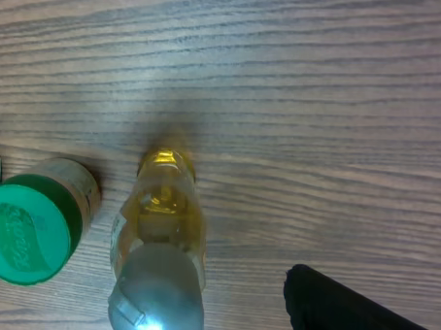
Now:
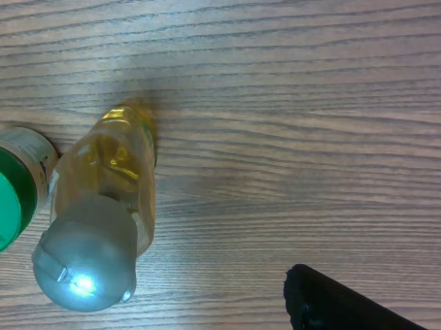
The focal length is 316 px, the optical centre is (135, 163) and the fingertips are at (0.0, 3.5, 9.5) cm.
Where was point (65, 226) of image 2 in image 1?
[139, 274]
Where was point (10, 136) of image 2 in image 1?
[59, 169]
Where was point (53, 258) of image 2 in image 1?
[133, 304]
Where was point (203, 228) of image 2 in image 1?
[234, 270]
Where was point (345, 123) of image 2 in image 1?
[382, 178]
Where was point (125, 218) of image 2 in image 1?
[190, 269]
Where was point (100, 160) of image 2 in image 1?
[161, 207]
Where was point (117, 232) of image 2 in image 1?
[184, 281]
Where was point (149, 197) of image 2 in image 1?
[202, 243]
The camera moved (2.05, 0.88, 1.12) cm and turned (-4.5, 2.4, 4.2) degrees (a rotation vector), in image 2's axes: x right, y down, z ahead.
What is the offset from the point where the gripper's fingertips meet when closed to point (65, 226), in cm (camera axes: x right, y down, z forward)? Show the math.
Match in image 1: (139, 274)
Lens distortion: small
With the camera's turn undone = (139, 274) rotated by (4.5, -2.4, -4.2) degrees = (133, 247)
Shift in x = 133 - 65 = 68 px
Pixels from centre = 133 - 135 = -2 px
Depth = (focal length * move right - pixels from centre * move ahead) / shift = (316 * 2.05 - (-2) * 1.12) / 68 = (647.8 - (-2.24)) / 68 = 650.04 / 68 = 9.6 cm
Right of the camera = (x - centre x) * depth / focal length = (65 - 135) * 9.6 / 316 = -2.1 cm
Down from the camera = (y - centre y) * depth / focal length = (226 - 163) * 9.6 / 316 = 1.9 cm
From the fingertips = (right, down, depth) - fingertips = (-2.1, 1.9, 9.6) - (0.0, 3.5, 9.5) = (-2.1, -1.6, 0.1) cm
Between the fingers? maybe
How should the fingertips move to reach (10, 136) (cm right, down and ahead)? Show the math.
Match in image 1: (59, 169)
Lens distortion: small
With the camera's turn undone = (59, 169) rotated by (4.5, -2.4, -4.2) degrees = (45, 150)
Shift in x = 45 - 10 = 35 px
Pixels from centre = 45 - 135 = -90 px
Depth = (focal length * move right - pixels from centre * move ahead) / shift = (316 * 2.05 - (-90) * 1.12) / 35 = (647.8 - (-100.8)) / 35 = 748.6 / 35 = 21.4 cm
Right of the camera = (x - centre x) * depth / focal length = (10 - 135) * 21.4 / 316 = -8.5 cm
Down from the camera = (y - centre y) * depth / focal length = (136 - 163) * 21.4 / 316 = -1.8 cm
From the fingertips = (right, down, depth) - fingertips = (-8.5, -1.8, 21.4) - (0.0, 3.5, 9.5) = (-8.5, -5.3, 11.9) cm
Between the fingers? no
